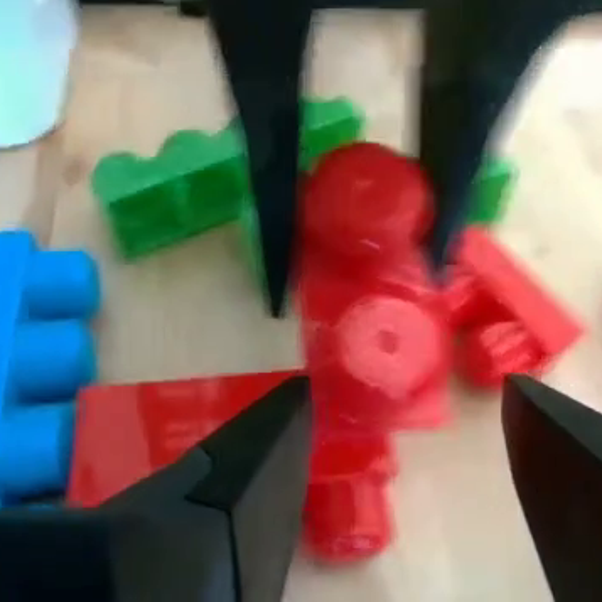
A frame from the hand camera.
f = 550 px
To place the small green brick at 174,194 at the red block at 523,329, which direction across the image would it travel, left or right?
1. right
2. left
1
Vertical direction only, in the image: which way is the small green brick at 174,194 from the red block at 523,329, up or down?
1. down
2. up
2
